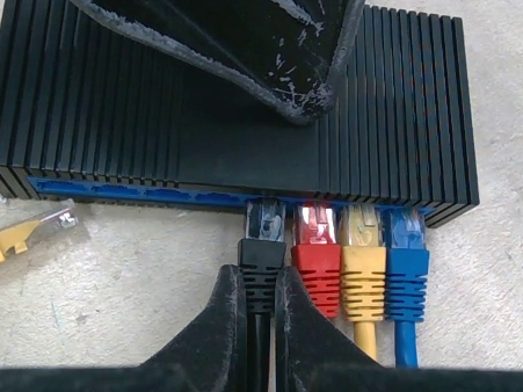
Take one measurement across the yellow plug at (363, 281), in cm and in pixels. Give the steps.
Actual size ≈ 1.3 cm
Edges: (341, 281), (384, 281)
Size in the image = 384 - 341 = 43 px
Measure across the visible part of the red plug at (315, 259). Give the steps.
Actual size ≈ 1.4 cm
Edges: (292, 259), (340, 259)
Size in the image = 340 - 292 = 48 px
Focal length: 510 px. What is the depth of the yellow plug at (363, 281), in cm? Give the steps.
Distance from the camera = focal length · actual size / size in the image = 510 · 1.3 / 43 = 15.4 cm
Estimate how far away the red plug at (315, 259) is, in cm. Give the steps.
Distance from the camera = focal length · actual size / size in the image = 510 · 1.4 / 48 = 14.9 cm
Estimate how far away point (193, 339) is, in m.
0.09
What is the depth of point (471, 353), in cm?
16.7
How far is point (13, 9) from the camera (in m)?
0.14
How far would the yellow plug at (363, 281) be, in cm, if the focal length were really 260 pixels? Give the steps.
Distance from the camera = focal length · actual size / size in the image = 260 · 1.3 / 43 = 7.9 cm
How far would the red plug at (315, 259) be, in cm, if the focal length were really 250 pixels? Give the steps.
Distance from the camera = focal length · actual size / size in the image = 250 · 1.4 / 48 = 7.3 cm
